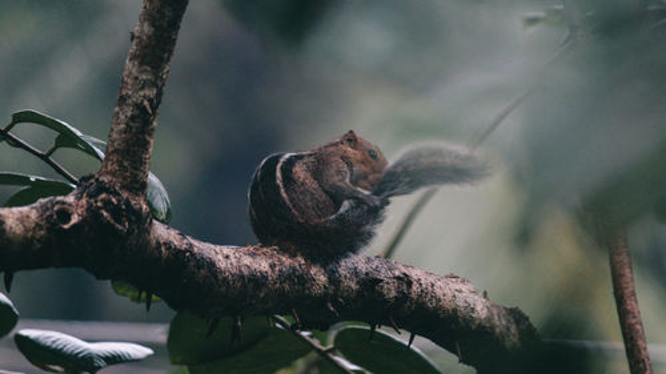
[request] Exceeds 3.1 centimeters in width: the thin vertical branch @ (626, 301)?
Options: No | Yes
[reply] No
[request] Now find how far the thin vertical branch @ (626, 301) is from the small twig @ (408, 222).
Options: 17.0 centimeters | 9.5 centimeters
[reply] 17.0 centimeters
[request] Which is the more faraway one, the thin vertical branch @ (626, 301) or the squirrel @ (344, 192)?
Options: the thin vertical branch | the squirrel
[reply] the squirrel
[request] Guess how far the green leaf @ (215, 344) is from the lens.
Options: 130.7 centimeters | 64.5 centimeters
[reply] 64.5 centimeters
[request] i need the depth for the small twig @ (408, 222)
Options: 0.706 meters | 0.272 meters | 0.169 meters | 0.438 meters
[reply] 0.706 meters
